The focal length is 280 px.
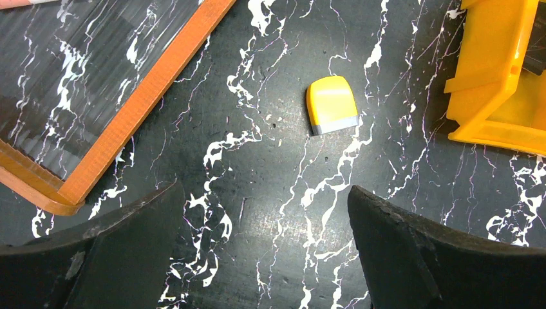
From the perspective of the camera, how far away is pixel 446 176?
302 mm

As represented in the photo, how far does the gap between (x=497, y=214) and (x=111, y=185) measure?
416mm

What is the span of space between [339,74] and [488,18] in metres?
0.143

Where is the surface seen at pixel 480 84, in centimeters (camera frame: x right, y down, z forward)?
(19.1, -6.6, 24.7)

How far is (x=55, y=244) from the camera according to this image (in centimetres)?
7.1

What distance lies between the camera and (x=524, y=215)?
1.026ft

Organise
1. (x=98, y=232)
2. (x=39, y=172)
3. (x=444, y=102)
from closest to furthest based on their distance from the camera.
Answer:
(x=98, y=232) → (x=39, y=172) → (x=444, y=102)

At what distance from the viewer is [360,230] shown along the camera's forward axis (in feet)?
0.428

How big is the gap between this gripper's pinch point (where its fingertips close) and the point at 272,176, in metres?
0.136

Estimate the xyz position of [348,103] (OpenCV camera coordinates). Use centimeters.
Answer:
(7.6, -5.1, 26.6)

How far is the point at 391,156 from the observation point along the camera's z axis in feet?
0.970

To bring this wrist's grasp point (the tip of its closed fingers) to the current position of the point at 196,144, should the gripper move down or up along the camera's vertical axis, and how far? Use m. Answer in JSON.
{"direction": "up", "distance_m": 0.030}

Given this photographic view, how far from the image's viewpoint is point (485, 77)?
242mm

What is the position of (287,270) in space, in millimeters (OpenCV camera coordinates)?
(20, 119, 291)

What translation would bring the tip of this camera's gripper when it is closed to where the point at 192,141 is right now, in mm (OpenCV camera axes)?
(-73, -33, 127)

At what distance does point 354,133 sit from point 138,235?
24.2 cm

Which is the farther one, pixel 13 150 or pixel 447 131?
pixel 447 131

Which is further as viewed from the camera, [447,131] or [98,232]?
[447,131]

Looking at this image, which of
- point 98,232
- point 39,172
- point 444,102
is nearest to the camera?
point 98,232

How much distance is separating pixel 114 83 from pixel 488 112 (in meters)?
0.342

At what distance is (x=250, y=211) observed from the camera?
28.5 cm

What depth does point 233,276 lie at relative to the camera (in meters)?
0.287

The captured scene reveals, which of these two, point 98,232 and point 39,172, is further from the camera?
point 39,172

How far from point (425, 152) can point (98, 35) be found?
1.154 ft

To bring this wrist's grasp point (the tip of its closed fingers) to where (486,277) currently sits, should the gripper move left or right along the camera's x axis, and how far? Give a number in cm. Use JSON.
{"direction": "right", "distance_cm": 4.6}

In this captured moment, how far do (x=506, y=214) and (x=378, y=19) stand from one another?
26.1 cm

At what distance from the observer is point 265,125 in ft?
0.927
